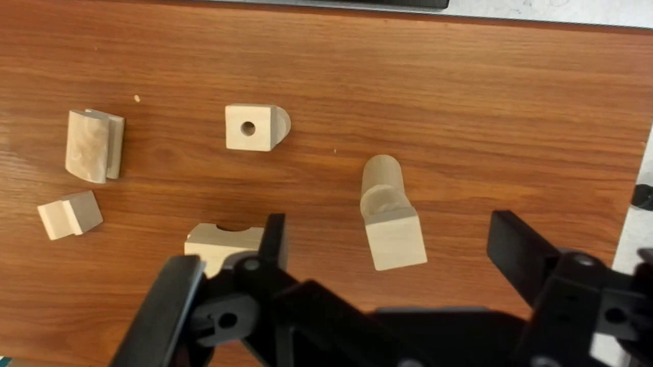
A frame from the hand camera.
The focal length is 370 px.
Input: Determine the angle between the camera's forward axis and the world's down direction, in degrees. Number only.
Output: 15
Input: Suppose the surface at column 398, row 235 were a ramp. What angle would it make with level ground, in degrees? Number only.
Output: 8
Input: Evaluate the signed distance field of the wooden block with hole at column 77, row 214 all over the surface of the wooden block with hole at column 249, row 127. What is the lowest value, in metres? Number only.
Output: 0.155
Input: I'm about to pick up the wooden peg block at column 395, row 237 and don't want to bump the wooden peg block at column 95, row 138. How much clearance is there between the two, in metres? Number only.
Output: 0.201
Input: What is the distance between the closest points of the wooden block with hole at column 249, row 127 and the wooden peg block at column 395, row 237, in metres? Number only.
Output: 0.064
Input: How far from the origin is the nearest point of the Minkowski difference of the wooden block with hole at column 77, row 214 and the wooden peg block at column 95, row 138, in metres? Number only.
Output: 0.022
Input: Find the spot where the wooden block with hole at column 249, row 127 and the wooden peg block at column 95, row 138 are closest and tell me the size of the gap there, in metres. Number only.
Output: 0.108
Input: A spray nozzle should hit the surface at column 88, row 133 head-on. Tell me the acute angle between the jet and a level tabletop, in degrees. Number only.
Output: 79
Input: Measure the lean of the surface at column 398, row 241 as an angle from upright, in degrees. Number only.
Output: 83
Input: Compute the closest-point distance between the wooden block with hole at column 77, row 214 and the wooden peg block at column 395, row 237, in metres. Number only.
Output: 0.233
